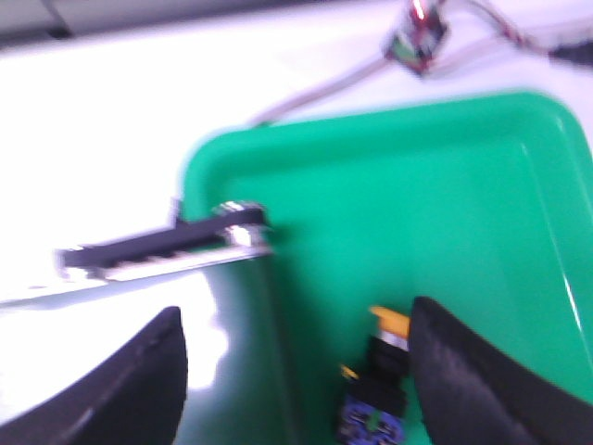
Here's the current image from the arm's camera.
[request] How far are the gripper fingertips from the small connector seen at (x=417, y=37), in cm?
[reply] I estimate 28.1 centimetres.
[request] Fingertips: closer than 8.3 centimetres to the button seen at (x=379, y=394)?
[reply] no
[request] How far past the fingertips, in the pointing direction, is the green tray seen at (x=371, y=129), in cm?
[reply] Close to 19.5 centimetres.
[request] Does the extended centerline of the gripper come within 2 centimetres of the green tray seen at (x=371, y=129)?
[reply] no
